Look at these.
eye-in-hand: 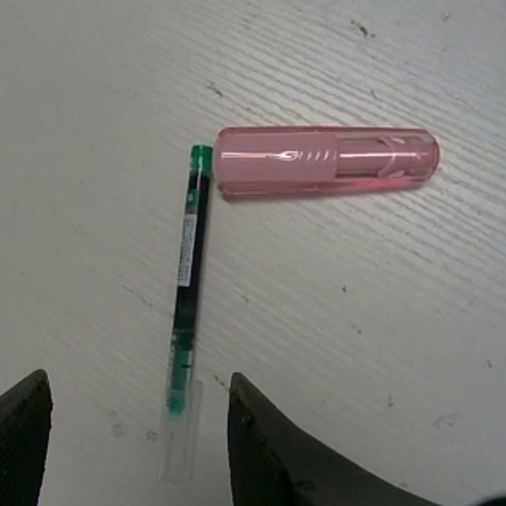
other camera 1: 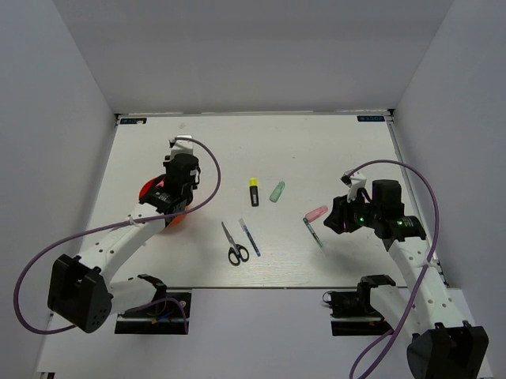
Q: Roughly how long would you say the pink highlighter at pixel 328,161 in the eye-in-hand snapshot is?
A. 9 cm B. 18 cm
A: A
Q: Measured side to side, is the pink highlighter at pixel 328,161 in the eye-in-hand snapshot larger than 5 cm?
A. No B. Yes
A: A
